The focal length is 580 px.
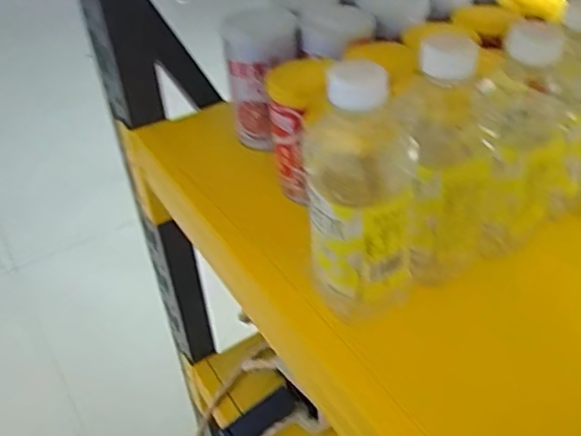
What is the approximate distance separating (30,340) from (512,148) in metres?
1.46

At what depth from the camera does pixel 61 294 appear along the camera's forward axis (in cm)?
155.0

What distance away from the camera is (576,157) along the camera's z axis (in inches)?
15.48

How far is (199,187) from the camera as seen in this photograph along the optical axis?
0.63 metres

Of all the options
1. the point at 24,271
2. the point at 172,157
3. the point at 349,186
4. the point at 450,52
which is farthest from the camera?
the point at 24,271

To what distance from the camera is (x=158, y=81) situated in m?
0.56

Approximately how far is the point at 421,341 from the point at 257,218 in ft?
1.00

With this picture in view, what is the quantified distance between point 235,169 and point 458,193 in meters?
0.34

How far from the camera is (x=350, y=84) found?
297 millimetres

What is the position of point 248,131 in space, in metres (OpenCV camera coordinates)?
(-0.035, -0.078, 0.531)

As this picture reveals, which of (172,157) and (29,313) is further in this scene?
(29,313)

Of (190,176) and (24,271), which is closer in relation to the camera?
(190,176)

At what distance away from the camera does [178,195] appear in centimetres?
59.8

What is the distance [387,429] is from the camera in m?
0.41

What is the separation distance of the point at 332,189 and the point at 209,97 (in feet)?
1.02

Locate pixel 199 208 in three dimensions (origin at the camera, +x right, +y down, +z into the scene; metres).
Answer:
(-0.092, -0.012, 0.627)

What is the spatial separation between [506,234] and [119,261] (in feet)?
4.32

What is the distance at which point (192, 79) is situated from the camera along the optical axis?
1.940ft

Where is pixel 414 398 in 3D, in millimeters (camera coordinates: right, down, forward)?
(88, 125, 406)

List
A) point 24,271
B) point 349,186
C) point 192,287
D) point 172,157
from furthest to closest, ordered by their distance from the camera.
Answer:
1. point 24,271
2. point 192,287
3. point 172,157
4. point 349,186

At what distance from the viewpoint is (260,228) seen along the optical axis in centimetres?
66.4

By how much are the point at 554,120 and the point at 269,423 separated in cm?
51.8

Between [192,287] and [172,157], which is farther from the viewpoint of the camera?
[192,287]
